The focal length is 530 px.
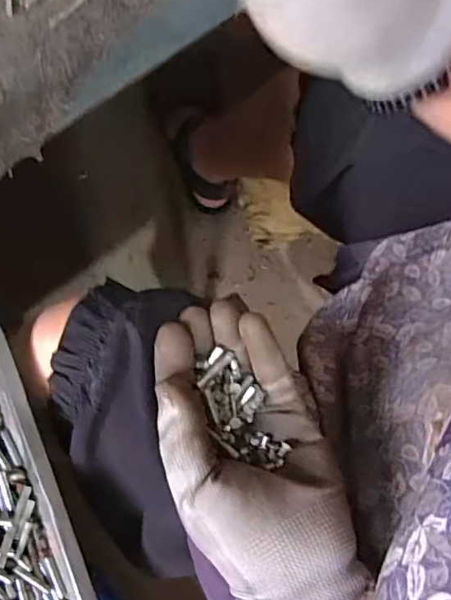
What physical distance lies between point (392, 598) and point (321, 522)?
58 mm

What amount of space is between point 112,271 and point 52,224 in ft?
0.39

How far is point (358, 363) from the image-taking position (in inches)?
15.04

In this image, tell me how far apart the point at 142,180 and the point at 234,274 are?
0.682ft

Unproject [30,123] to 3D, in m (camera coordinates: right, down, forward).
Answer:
(-0.105, -0.087, 0.291)

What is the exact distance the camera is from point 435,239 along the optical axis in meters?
0.46

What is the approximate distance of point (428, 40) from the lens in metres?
0.24

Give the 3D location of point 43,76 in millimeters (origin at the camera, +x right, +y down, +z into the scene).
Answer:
(-92, -103, 278)

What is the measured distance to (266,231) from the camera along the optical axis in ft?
3.02

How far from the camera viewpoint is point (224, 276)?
89.5 centimetres

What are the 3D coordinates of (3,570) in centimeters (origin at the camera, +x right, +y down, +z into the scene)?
(-15.2, 18.6, 31.3)

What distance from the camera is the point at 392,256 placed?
1.609 feet

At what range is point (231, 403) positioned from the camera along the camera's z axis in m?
0.29

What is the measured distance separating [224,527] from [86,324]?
0.17m

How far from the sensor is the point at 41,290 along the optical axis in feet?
2.80

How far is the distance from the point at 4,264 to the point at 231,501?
2.291 feet

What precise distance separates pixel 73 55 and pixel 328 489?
24.8cm

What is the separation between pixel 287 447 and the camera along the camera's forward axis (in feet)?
0.90
